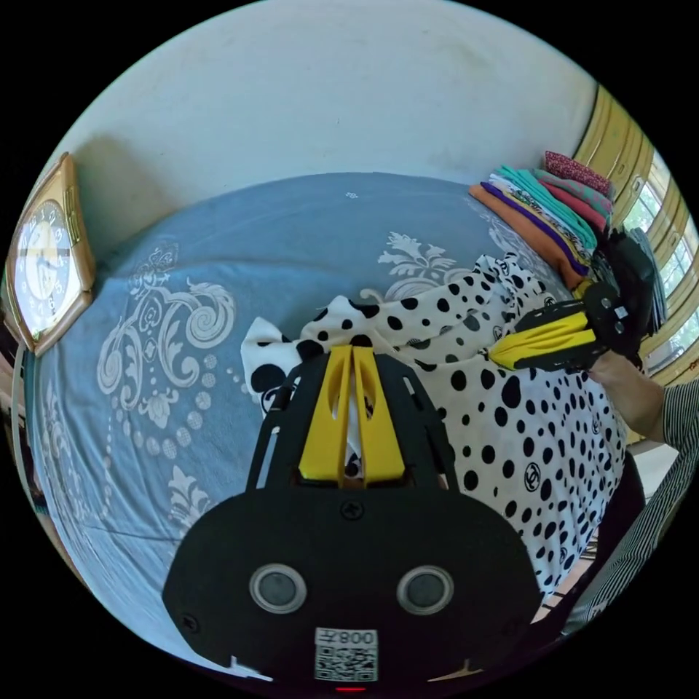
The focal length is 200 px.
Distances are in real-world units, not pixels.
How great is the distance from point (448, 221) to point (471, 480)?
49.4 cm

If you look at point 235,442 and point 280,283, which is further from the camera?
point 280,283

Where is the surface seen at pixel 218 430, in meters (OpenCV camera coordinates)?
(-0.139, 0.077, 0.177)

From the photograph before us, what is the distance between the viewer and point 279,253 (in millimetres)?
269

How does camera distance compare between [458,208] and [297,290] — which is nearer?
[297,290]

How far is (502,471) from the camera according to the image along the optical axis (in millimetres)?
188

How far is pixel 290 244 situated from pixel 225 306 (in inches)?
5.38

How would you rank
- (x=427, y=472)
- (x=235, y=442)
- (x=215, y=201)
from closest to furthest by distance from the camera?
(x=427, y=472)
(x=235, y=442)
(x=215, y=201)

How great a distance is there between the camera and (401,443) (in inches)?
2.76

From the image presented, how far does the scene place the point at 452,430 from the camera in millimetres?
201

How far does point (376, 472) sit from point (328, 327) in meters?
0.162

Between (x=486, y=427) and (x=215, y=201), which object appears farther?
(x=215, y=201)

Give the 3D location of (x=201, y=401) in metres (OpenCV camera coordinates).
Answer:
(-0.166, 0.050, 0.184)

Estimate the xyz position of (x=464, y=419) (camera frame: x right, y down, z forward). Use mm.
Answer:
(128, 72, 208)

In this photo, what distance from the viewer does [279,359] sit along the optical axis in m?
0.179

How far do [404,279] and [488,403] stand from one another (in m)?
0.203

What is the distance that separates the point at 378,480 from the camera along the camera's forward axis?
62 mm

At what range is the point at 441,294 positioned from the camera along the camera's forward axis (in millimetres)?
267

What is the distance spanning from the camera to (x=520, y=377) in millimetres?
238

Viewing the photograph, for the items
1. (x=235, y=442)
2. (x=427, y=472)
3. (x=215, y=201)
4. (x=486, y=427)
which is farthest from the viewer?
(x=215, y=201)

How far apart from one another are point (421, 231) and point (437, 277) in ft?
0.414

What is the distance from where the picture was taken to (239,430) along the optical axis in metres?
0.180

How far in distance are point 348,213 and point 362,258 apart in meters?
0.129
